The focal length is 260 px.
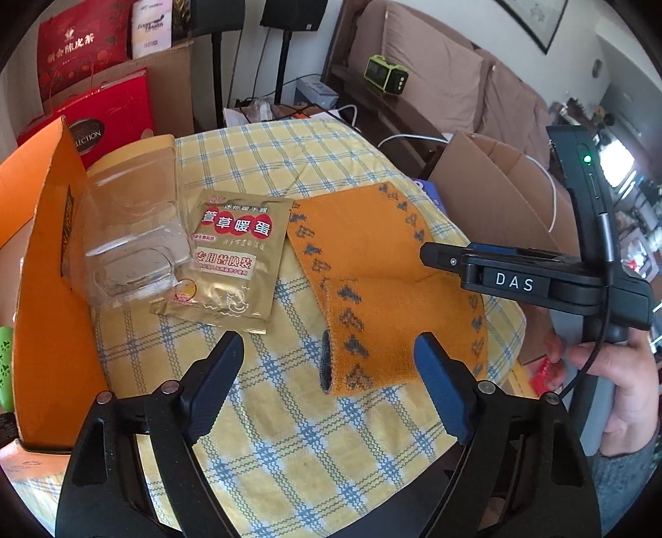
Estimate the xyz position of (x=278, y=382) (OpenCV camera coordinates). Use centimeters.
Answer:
(-3.1, 7.1, 14.4)

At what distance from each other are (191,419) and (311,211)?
18.2 cm

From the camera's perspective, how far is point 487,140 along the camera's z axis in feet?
1.162

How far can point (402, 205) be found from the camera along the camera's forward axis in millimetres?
233

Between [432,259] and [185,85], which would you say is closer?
[432,259]

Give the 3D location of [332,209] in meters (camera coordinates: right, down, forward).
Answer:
(0.003, -0.049, 0.219)

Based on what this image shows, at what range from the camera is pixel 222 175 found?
234 mm

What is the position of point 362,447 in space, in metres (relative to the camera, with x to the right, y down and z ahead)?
(0.020, 0.112, 0.129)

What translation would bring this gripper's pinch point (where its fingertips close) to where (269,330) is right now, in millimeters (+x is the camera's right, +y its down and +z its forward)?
(-39, 7, 32)

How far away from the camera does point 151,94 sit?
1.193 feet

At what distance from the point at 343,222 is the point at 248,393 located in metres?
0.150

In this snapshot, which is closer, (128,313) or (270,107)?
(128,313)

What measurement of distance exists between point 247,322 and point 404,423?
123mm

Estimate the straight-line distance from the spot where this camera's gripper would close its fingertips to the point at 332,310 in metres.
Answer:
0.012

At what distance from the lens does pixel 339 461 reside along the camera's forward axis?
121 mm

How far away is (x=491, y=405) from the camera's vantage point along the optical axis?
0.057m

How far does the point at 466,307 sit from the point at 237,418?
0.548 ft

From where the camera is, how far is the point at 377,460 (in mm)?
124

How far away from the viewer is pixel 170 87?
38.4cm

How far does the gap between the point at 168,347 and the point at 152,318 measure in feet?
0.084

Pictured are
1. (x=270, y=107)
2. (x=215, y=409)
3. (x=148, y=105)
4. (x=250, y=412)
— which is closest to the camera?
(x=215, y=409)

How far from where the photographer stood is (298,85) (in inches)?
32.06

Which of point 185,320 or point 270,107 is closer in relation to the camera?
point 185,320

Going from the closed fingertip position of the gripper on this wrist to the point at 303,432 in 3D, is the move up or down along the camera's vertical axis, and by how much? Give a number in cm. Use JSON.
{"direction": "down", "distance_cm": 6.4}

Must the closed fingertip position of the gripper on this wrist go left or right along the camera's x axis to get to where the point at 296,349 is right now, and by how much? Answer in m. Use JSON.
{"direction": "left", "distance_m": 0.021}

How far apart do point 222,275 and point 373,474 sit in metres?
0.169

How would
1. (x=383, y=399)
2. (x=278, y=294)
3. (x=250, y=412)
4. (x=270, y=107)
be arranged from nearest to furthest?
(x=250, y=412)
(x=383, y=399)
(x=278, y=294)
(x=270, y=107)
